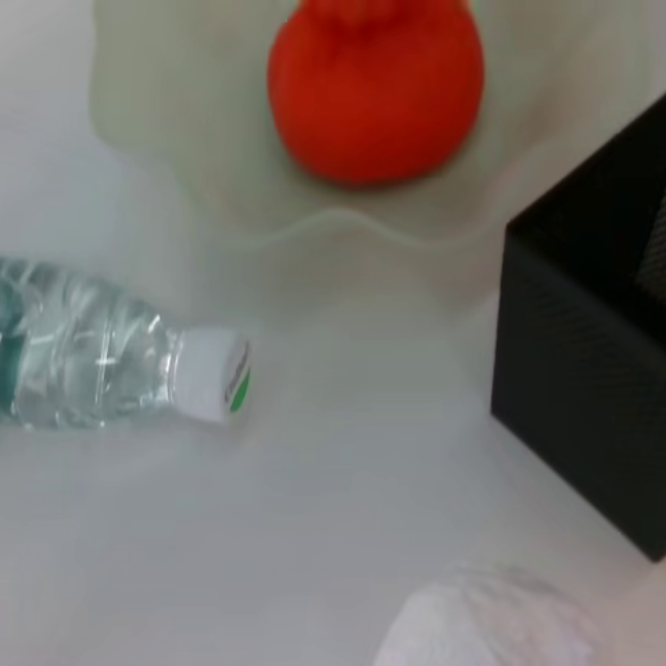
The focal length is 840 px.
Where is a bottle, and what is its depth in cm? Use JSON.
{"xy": [35, 346], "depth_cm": 28.9}
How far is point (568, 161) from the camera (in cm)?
33.5
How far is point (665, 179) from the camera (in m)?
0.25
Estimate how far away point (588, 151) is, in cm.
33.5
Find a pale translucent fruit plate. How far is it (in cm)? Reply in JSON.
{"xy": [179, 96], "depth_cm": 38.1}
